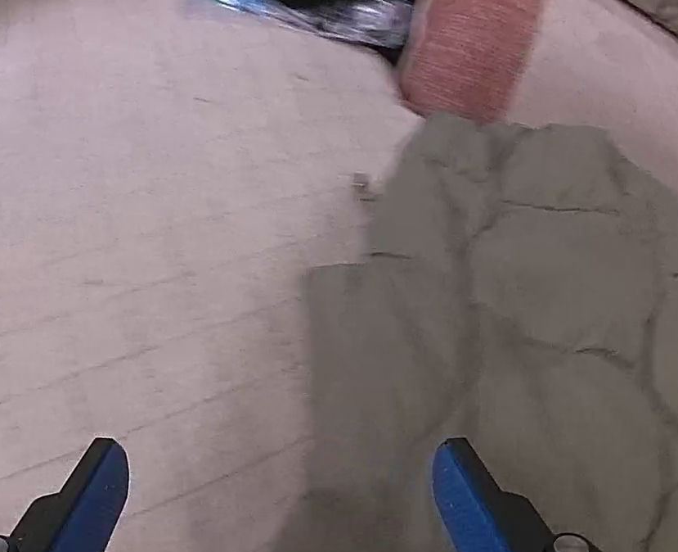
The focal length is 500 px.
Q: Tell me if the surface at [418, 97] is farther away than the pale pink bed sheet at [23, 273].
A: Yes
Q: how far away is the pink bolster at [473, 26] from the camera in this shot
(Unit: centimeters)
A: 44.6 cm, roughly.
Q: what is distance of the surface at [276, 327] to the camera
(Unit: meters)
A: 0.258 m or so.
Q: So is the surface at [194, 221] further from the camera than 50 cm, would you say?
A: No
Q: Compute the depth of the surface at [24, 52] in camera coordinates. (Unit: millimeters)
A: The depth is 343 mm.
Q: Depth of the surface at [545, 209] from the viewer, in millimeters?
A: It's about 236 mm away.
